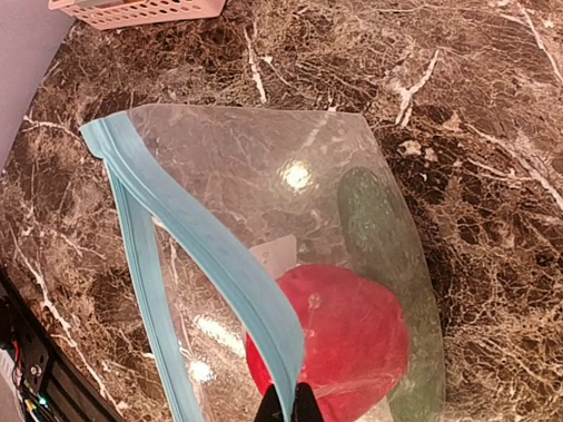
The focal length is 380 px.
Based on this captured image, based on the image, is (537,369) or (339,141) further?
(339,141)

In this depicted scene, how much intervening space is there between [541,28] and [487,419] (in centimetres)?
29.1

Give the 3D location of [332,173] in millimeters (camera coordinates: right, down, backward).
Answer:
(37, -27, -274)

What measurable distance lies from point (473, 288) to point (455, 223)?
0.149 feet

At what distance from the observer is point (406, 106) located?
259 mm

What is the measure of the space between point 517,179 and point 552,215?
3.5cm

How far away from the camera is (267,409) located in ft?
0.260

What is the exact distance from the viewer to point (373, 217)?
25.7 cm

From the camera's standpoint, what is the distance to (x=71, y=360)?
0.344 metres

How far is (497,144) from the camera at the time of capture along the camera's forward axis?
231 mm

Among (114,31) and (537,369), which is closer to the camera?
(537,369)

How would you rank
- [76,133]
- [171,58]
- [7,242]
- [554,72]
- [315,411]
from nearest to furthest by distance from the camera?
[315,411]
[554,72]
[171,58]
[76,133]
[7,242]

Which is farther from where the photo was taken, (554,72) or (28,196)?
(28,196)

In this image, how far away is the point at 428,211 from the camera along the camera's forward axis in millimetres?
244

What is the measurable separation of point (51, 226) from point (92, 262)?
0.293 ft

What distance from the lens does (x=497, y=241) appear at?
22.3 cm

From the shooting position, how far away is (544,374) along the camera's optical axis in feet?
0.642

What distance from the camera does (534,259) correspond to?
212 mm

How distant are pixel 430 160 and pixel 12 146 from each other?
53.5 centimetres

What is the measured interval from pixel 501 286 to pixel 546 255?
0.126 ft

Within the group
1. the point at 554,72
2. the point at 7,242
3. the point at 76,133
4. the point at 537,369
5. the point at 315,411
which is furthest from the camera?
the point at 7,242

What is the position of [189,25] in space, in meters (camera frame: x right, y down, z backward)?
(-0.095, -0.190, -0.353)

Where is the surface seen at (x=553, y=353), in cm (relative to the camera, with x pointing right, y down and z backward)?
(18.0, 9.5, -19.6)
